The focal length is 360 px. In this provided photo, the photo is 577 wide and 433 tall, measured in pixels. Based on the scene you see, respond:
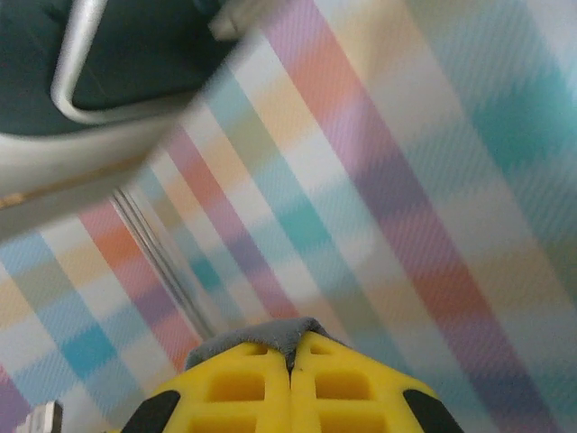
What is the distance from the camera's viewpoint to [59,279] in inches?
30.48

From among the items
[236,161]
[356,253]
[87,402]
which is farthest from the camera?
[87,402]

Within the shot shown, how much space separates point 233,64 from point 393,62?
25.4 centimetres

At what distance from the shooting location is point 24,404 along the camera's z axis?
2.188ft

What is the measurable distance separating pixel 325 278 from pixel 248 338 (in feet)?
1.83

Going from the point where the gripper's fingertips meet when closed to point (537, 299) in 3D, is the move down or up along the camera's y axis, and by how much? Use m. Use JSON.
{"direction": "down", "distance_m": 0.066}

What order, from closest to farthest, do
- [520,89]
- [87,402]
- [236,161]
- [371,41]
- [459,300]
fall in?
[520,89], [371,41], [459,300], [236,161], [87,402]

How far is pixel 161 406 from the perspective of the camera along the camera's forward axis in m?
0.06

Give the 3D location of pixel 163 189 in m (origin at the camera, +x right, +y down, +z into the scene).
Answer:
(-0.274, -0.063, 0.805)

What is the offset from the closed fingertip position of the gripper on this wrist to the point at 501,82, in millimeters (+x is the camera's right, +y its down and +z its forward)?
(226, -176, 274)

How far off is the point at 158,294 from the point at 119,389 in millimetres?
226

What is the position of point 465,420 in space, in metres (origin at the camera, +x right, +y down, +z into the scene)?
(0.298, 0.333, 0.576)

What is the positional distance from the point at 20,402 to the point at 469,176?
85.9cm

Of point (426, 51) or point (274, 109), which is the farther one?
point (274, 109)

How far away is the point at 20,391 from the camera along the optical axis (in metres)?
0.67

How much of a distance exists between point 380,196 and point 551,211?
0.20m

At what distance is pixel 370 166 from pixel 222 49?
10.003 feet

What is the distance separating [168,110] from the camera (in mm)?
3101

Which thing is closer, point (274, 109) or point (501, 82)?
point (501, 82)

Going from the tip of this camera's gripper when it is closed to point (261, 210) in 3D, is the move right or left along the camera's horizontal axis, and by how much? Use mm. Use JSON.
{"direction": "left", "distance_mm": 44}

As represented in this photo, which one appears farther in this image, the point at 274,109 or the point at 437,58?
the point at 274,109

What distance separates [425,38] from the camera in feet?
1.28

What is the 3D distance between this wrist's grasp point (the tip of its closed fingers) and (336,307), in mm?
571

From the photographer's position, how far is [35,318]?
722 mm

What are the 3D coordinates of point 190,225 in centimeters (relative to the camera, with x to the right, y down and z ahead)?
(-21.1, 1.7, 79.9)

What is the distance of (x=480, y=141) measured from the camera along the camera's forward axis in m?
0.40

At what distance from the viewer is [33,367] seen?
69.5cm
